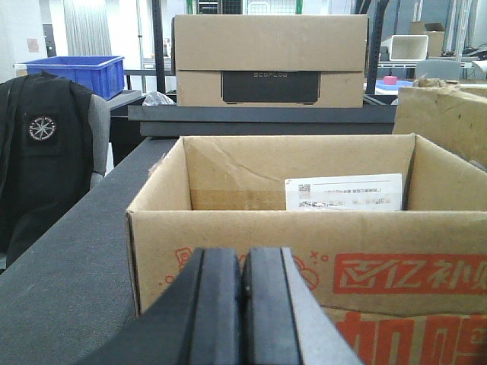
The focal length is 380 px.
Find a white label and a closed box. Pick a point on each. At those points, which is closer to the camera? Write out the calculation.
White label: pixel (344, 192), depth ≈ 34.2 cm
Closed box: pixel (268, 53), depth ≈ 94.0 cm
Comparison: 34.2 < 94.0
Closer: white label
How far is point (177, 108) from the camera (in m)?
0.964
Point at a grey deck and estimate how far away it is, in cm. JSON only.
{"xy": [68, 290], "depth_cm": 38.5}
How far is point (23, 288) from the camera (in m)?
0.387
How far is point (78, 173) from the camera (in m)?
1.129
